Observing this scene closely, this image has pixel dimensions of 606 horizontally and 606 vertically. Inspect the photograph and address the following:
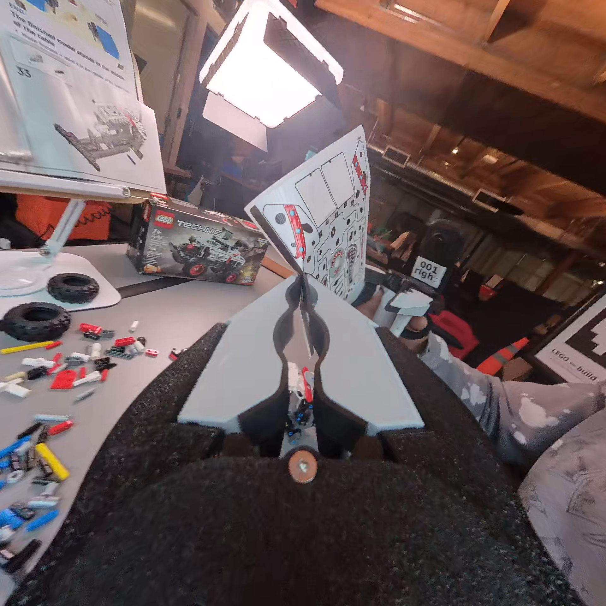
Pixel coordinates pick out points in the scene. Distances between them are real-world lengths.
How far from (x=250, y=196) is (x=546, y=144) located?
13.005ft

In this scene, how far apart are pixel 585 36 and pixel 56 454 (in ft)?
15.827

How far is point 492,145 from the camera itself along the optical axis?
3.282 meters

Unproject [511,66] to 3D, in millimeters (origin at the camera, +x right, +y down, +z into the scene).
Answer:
(2369, -2688, 2889)

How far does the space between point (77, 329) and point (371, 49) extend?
15.525ft

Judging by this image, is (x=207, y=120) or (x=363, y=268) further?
(x=207, y=120)

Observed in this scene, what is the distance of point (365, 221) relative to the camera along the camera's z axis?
20.4cm

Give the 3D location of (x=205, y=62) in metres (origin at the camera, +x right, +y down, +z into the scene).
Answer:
(-0.210, -0.518, 0.548)

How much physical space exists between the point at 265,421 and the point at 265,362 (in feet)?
0.058

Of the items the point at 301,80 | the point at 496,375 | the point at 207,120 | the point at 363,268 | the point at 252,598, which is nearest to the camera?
the point at 252,598

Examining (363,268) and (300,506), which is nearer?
(300,506)

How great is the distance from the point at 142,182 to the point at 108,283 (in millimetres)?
177

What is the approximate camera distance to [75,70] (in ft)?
0.993

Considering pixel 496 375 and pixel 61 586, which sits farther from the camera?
pixel 496 375

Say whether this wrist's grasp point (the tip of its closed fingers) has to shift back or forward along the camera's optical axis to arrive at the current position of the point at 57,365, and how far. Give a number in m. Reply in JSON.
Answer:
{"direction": "forward", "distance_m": 0.124}

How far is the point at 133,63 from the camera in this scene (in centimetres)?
37.5

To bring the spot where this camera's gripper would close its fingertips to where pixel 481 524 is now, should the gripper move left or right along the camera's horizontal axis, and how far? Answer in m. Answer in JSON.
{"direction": "right", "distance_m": 0.031}

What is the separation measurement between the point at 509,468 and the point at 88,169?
28.67 inches

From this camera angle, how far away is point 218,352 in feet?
0.276

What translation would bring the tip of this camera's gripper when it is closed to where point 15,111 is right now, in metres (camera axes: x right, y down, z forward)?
(-0.289, -0.178, 0.103)

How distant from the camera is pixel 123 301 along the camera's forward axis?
0.413 meters

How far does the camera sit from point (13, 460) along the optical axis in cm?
19.8

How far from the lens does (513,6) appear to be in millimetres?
2615

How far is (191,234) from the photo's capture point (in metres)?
0.509

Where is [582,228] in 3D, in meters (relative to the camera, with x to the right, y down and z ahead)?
(5.424, -1.449, 4.934)

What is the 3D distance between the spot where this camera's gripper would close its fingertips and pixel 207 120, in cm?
64.7

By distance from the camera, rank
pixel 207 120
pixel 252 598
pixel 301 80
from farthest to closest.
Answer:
pixel 207 120 → pixel 301 80 → pixel 252 598
